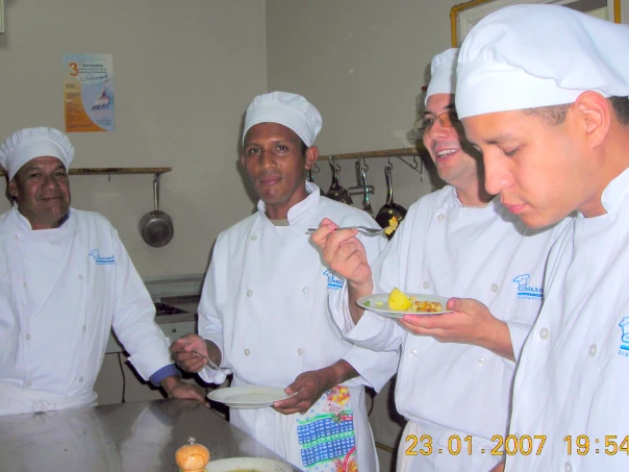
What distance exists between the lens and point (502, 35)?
44.1 inches

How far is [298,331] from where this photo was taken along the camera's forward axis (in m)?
2.14

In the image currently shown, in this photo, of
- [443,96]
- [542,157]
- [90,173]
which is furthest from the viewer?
[90,173]

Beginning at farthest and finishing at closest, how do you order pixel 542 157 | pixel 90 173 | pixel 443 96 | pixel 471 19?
1. pixel 90 173
2. pixel 471 19
3. pixel 443 96
4. pixel 542 157

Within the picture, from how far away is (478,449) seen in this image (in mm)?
1600

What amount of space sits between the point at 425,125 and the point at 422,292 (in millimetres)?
427

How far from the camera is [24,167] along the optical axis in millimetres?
2584

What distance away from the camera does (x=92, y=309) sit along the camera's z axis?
253 centimetres

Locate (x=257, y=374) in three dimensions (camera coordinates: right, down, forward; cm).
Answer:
(-17, 42, 215)

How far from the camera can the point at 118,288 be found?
262 cm

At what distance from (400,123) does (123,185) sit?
1655 mm

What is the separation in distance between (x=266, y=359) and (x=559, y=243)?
1077 mm

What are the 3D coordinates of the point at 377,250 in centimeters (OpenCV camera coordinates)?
(19, 4, 218)

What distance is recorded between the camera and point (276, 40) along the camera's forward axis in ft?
13.8

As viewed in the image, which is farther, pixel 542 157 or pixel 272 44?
pixel 272 44

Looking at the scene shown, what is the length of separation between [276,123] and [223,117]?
2016mm

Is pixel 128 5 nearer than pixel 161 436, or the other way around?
pixel 161 436

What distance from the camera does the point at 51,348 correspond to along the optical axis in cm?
241

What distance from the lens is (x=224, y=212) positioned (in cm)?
425

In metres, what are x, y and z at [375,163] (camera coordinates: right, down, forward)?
(0.29, -0.34, 3.37)

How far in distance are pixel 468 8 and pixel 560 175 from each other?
1906mm

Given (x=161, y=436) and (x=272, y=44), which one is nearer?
(x=161, y=436)

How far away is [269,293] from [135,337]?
62 cm
